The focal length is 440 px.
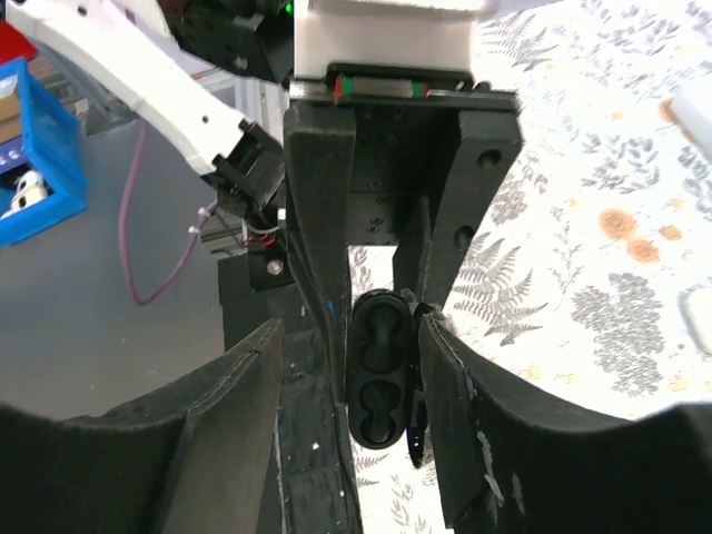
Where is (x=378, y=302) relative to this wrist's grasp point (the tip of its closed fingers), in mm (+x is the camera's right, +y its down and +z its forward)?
(10, -7, 22)

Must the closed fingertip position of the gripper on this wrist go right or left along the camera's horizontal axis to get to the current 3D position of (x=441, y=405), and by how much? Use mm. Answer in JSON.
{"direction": "right", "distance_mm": 23}

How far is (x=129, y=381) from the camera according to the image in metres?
0.52

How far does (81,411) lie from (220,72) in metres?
0.54

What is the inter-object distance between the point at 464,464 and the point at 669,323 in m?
0.46

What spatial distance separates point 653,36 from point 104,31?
0.66m

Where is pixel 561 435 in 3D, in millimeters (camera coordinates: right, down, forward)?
(22, 17, 46)

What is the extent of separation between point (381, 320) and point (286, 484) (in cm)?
34.1

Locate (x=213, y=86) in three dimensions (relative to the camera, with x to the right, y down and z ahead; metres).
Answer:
(-0.231, -0.300, 0.701)

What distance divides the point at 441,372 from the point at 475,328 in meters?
0.37

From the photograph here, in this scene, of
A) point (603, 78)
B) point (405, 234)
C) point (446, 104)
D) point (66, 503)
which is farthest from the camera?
point (603, 78)

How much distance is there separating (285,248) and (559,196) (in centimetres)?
33.5

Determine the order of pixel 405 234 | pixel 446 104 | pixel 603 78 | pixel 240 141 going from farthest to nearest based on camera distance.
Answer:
pixel 603 78, pixel 240 141, pixel 405 234, pixel 446 104

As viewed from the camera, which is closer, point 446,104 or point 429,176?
point 446,104

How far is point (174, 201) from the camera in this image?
61.6cm

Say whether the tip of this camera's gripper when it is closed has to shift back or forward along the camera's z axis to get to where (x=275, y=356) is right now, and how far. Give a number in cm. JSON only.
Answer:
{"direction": "back", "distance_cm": 2.1}

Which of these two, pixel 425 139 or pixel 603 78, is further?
pixel 603 78

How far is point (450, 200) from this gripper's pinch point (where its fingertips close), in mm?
56

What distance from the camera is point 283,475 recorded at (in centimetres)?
44.3

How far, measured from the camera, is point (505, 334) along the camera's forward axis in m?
0.46

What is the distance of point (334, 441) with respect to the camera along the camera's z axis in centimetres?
44.9

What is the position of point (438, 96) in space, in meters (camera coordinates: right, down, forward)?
(0.027, -0.057, 0.141)

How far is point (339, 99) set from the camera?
13.4cm

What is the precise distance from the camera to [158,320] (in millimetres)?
542

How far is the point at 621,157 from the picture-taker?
0.52 m

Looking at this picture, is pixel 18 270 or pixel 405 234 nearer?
pixel 405 234

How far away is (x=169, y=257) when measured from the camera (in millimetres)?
579
